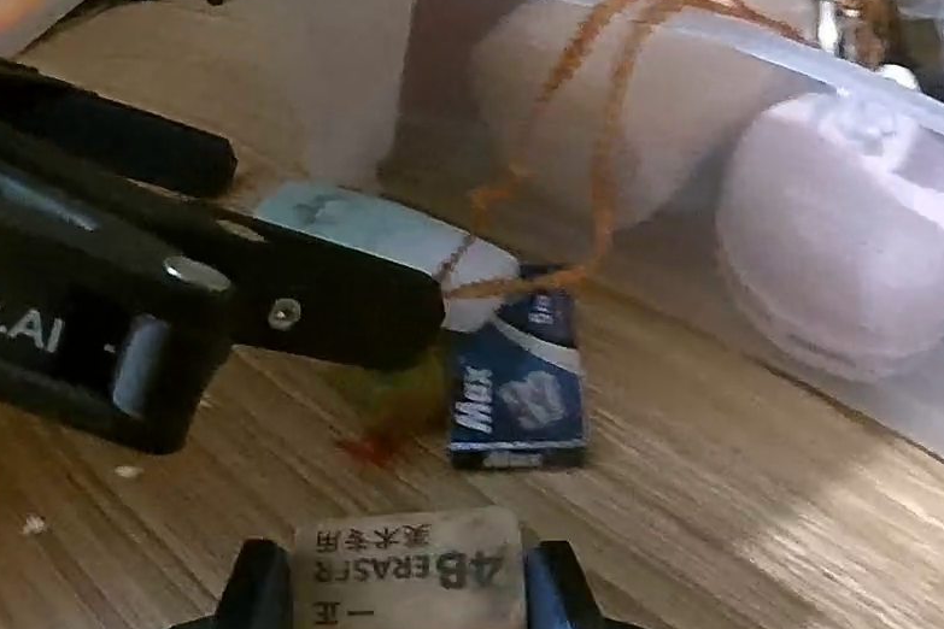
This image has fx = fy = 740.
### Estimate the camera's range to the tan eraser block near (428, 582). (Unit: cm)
12 cm

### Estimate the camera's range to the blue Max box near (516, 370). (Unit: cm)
14 cm

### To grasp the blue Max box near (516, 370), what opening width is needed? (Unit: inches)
1 in

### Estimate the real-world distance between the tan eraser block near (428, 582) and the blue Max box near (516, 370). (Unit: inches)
2 in

